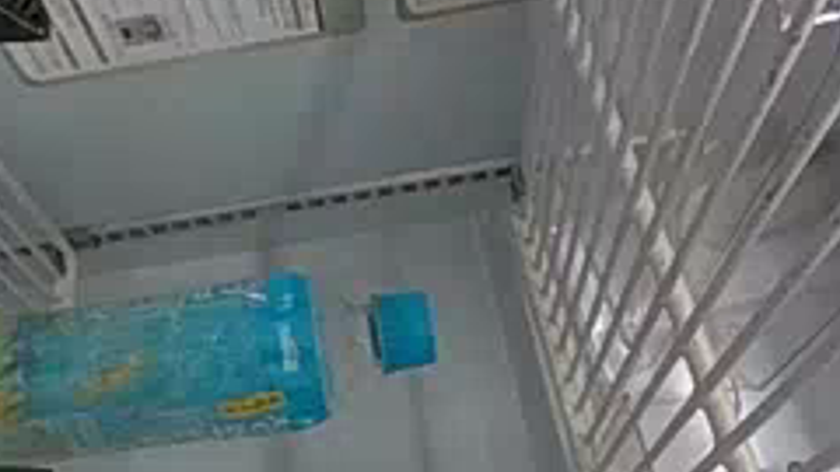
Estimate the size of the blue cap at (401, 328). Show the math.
True size ≈ 2.8 cm
Edges: (398, 296), (406, 369)
Size in the image = √((406 − 398)² + (369 − 296)²) = 73 px
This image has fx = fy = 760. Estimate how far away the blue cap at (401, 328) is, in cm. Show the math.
Distance = focal length × true size ÷ size in the image = 760 × 2.8 ÷ 73 = 29.2 cm
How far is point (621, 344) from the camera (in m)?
0.331
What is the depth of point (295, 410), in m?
0.287
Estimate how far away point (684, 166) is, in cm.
20.8
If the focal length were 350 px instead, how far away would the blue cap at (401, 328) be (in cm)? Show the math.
Distance = focal length × true size ÷ size in the image = 350 × 2.8 ÷ 73 = 13.4 cm
